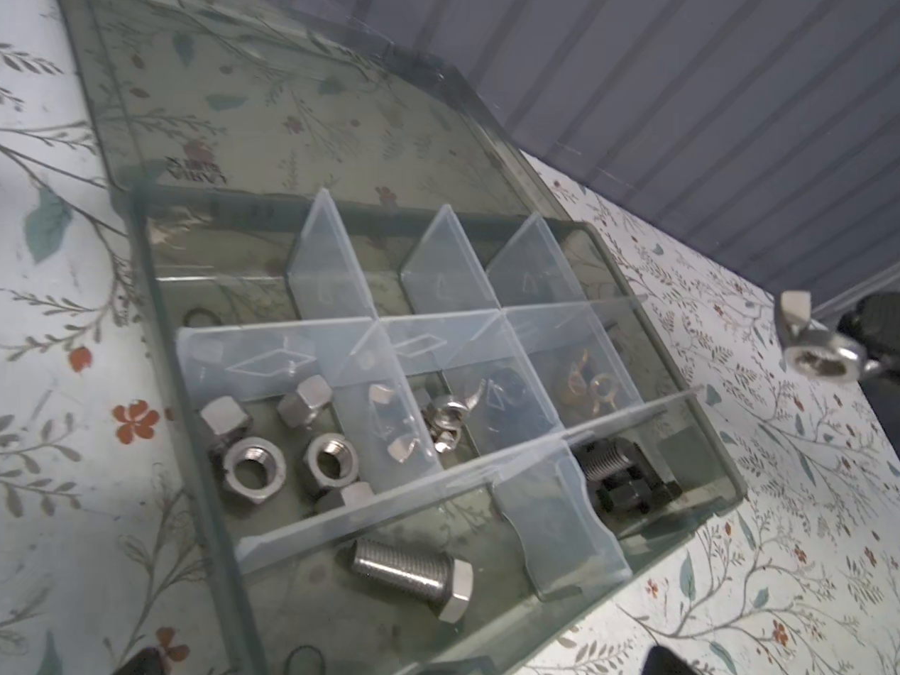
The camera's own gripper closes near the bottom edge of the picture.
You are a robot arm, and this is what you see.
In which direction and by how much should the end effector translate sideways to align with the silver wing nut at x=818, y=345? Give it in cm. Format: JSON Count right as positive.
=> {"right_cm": 13.1}
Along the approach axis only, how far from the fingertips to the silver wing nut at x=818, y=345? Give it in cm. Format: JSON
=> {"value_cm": 7.8}
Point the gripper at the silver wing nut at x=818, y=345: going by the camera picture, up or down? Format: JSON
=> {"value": "up"}
